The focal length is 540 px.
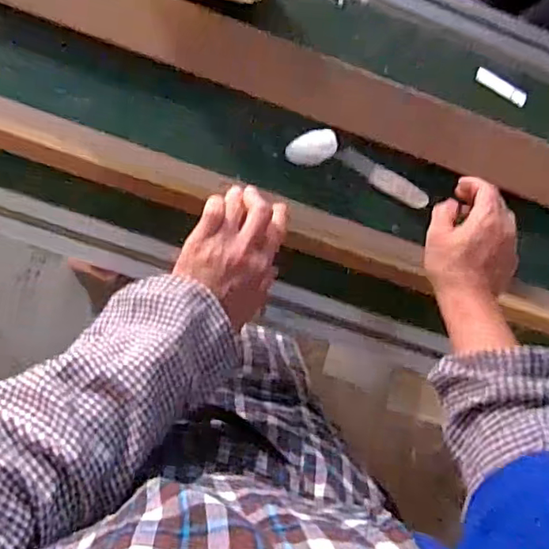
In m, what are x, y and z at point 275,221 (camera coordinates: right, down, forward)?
(0.001, -0.044, 0.442)

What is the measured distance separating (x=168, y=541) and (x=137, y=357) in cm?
14.2

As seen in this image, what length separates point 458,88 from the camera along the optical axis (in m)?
0.679

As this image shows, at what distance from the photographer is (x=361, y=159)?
54.9cm

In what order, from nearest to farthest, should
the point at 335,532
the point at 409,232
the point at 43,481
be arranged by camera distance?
the point at 335,532 < the point at 43,481 < the point at 409,232

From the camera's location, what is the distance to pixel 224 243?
407 millimetres

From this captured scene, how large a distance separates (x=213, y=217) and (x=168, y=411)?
0.473 feet

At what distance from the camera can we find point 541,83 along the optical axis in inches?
25.77

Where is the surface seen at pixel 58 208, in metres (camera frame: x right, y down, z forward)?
(-0.224, -0.068, 0.540)

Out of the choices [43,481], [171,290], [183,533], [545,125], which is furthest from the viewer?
[545,125]

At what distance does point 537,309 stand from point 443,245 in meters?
0.179

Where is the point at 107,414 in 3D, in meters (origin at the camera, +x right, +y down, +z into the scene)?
(-0.104, 0.087, 0.338)

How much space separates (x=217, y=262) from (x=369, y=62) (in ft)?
1.275

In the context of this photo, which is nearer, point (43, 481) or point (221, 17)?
point (43, 481)

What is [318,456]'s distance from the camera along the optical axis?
0.456m

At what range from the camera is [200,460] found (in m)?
0.413

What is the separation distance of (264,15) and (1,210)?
32.6 cm

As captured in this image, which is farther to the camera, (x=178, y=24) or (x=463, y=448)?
(x=178, y=24)

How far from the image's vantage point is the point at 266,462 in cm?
42.8

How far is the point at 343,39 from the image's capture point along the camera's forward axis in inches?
25.08

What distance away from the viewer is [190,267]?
40.4 centimetres

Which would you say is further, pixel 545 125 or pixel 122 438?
pixel 545 125

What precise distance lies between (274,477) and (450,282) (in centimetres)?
22.0
